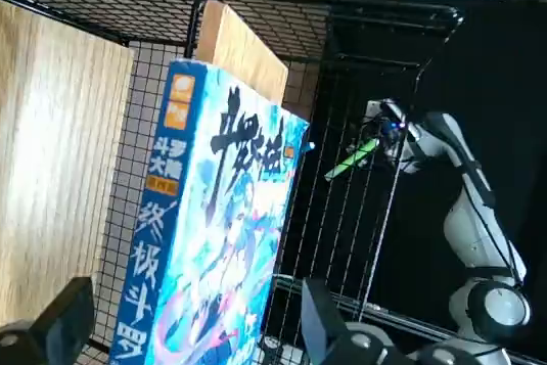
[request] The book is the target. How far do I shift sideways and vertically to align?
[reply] Right by 0.010 m and up by 0.051 m
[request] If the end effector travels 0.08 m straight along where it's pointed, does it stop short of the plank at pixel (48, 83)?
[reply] Yes
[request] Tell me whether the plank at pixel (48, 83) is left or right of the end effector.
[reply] Left
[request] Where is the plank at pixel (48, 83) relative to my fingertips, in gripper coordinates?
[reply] Left by 0.113 m, up by 0.088 m and forward by 0.125 m
